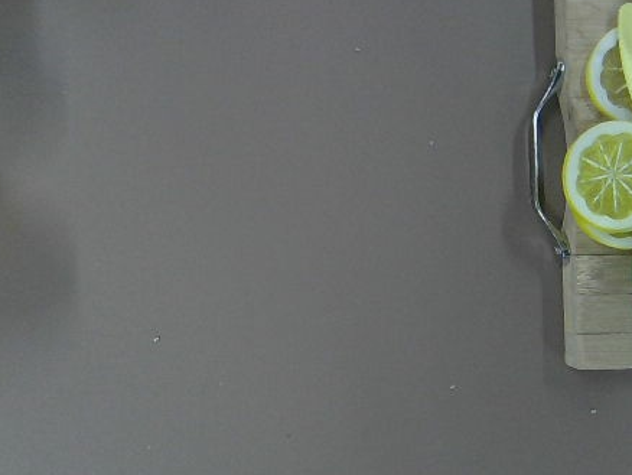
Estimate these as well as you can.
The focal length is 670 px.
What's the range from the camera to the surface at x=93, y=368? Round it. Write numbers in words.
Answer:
Thirty-seven centimetres.
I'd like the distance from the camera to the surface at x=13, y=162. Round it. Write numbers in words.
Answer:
Thirty-eight centimetres.
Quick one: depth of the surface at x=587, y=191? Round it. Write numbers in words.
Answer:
Thirty-seven centimetres.
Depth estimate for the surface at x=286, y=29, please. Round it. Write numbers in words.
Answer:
Thirty-nine centimetres.
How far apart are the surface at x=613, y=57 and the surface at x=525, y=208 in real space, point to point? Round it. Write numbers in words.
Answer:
Nine centimetres.
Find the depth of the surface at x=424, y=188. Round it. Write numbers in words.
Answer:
Thirty-nine centimetres.
